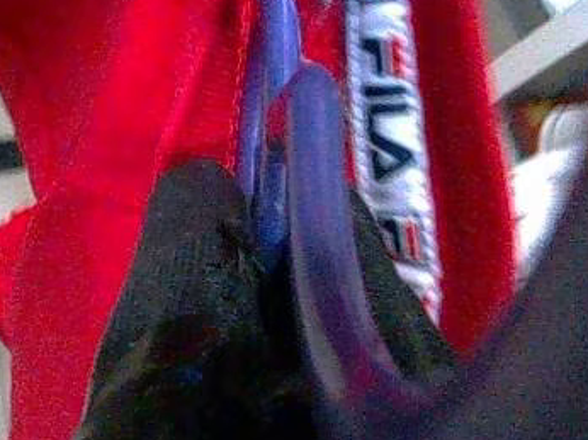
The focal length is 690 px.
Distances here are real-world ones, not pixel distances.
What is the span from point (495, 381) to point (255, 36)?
0.055 m

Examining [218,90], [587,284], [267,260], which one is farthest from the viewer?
[218,90]

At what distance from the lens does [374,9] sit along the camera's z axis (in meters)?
0.114

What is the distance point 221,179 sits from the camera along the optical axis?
79 mm

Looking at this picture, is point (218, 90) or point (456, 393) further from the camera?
point (218, 90)

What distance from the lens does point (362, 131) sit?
110 millimetres

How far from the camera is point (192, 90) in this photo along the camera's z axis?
0.109 metres

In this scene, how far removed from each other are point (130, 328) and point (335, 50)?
2.67 inches

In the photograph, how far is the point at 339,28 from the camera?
11.5cm

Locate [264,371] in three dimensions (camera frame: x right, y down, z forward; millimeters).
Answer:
(-3, 14, 66)

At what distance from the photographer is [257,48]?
9.2 centimetres

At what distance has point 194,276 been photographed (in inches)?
2.55

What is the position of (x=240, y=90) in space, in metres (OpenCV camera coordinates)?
(-0.007, -0.018, 0.094)

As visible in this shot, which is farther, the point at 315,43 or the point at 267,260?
the point at 315,43

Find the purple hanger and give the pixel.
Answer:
(313, 236)

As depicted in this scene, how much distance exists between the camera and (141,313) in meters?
0.064
